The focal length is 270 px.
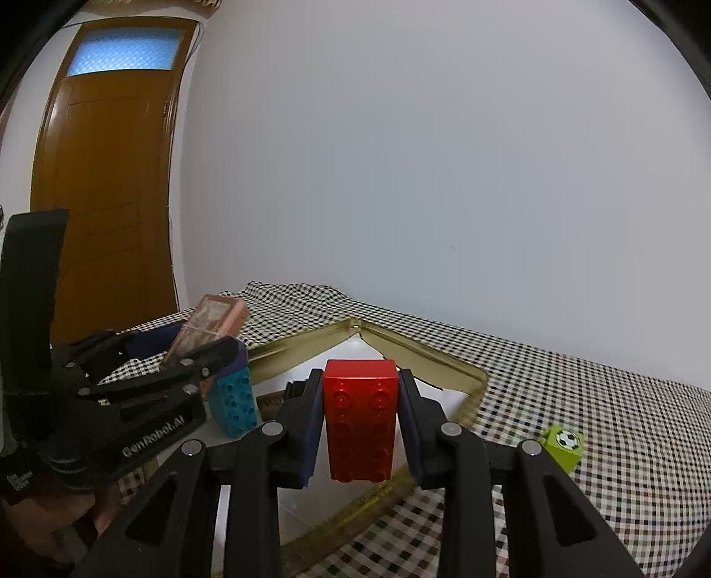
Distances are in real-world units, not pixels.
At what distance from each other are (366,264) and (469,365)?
1.250ft

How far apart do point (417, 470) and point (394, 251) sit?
19.97 inches

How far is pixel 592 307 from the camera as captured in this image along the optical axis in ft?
1.108

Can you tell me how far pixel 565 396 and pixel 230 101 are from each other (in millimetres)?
1299

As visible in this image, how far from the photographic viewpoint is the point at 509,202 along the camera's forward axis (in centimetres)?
38.9

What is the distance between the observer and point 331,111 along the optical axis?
0.536m

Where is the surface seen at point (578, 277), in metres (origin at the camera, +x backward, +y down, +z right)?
(-0.346, -0.045, 0.359)

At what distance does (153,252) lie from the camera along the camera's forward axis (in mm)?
1183

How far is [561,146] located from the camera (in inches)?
11.81

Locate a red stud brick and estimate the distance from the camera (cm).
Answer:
[359, 417], 10.6 cm

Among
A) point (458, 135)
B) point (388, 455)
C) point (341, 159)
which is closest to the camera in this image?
point (388, 455)

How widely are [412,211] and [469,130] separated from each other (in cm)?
19.7

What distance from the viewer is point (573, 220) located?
32.8cm

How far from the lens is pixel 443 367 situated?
29.2 cm

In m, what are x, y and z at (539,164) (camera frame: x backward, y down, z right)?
(-0.336, -0.229, 0.293)

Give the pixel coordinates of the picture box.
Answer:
[209,325]

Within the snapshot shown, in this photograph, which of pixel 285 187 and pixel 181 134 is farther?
pixel 181 134

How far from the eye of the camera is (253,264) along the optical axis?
0.869 meters

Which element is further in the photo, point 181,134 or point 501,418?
point 181,134

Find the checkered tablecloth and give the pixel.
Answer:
[600,400]
